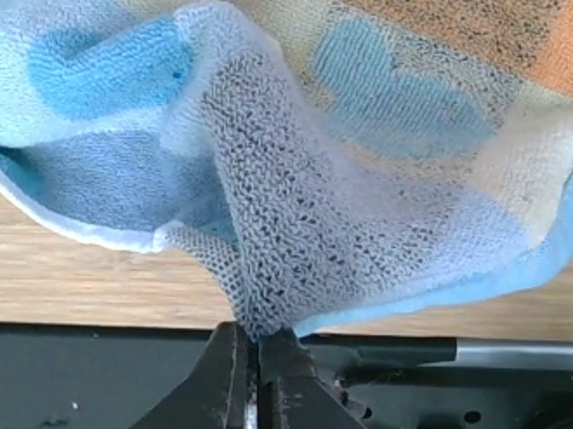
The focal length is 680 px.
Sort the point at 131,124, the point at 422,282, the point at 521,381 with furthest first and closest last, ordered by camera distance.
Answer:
the point at 521,381
the point at 131,124
the point at 422,282

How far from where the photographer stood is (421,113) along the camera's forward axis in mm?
200

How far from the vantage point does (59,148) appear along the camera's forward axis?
0.204 metres

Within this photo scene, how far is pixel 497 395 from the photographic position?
24.9 cm

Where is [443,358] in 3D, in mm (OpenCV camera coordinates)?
(57, 53, 247)

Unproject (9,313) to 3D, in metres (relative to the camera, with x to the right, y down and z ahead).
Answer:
(-0.108, 0.038, 0.259)

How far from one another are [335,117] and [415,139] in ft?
0.079

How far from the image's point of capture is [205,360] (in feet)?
0.378

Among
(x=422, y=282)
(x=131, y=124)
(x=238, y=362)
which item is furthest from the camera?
(x=131, y=124)

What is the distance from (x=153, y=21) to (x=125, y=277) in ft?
0.341

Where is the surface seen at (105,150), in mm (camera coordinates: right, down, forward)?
(-54, -19, 201)

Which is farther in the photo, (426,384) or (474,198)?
(426,384)

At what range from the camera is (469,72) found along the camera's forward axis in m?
0.196

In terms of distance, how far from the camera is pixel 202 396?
97 millimetres

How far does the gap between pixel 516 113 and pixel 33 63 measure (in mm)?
135

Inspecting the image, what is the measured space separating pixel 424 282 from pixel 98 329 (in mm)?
144

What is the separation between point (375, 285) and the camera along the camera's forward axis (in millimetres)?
160

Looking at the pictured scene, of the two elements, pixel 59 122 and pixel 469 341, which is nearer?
pixel 59 122

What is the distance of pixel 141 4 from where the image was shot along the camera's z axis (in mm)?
186

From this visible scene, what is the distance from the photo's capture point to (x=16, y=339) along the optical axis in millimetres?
263

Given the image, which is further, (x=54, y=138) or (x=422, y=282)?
(x=54, y=138)

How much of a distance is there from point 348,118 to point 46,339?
0.149m

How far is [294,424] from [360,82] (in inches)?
5.20
